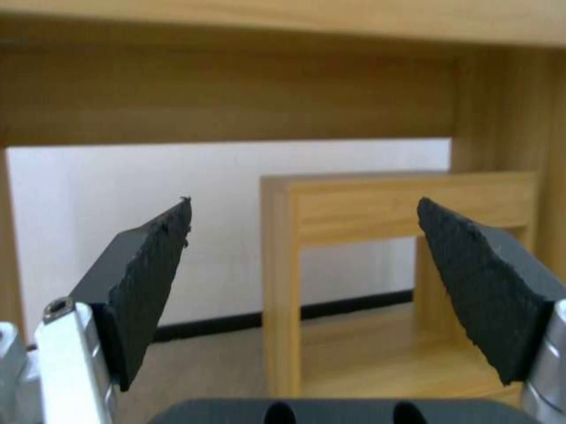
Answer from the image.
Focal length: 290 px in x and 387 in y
[INFO] pixel column 225, row 348 depth beyond pixel column 517, row 121: 0.344 meters
[INFO] distance from camera to pixel column 343, row 302: 1.217 meters
[INFO] pixel column 311, row 305 depth estimate: 1.187 meters
[INFO] pixel column 167, row 239 camera distance: 0.101 meters
[INFO] pixel column 116, row 225 depth: 1.027 meters
